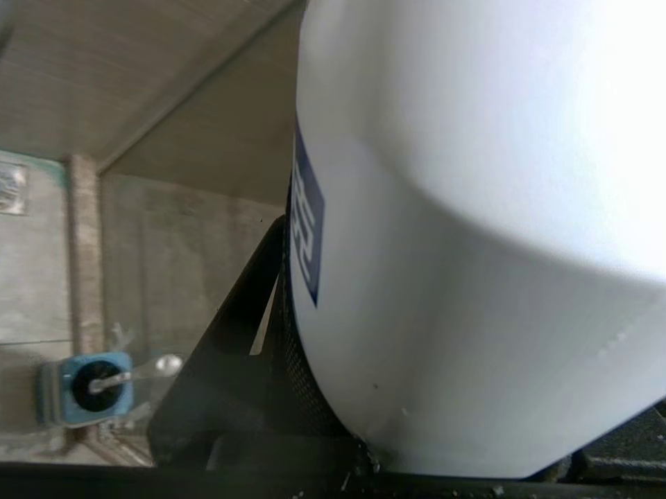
How far is the spot at pixel (196, 168) away from the spot at pixel (187, 39) (centimetres)?
Answer: Just about 29.7 centimetres.
how far away is the spot at pixel (200, 62) from the camera in this shot
Give it in centimetres.
Answer: It's 63.2 centimetres away.
From where the camera stands, is the spot at pixel (98, 216) or the spot at pixel (192, 131) closer?
Answer: Should be the spot at pixel (192, 131).
Camera-wise, the spot at pixel (187, 39) or the spot at pixel (143, 132), which is closer?
Answer: It looks like the spot at pixel (187, 39) is nearer.
Between the spot at pixel (196, 168) and the spot at pixel (81, 430), which is nearer the lens?
Answer: That's the spot at pixel (81, 430).
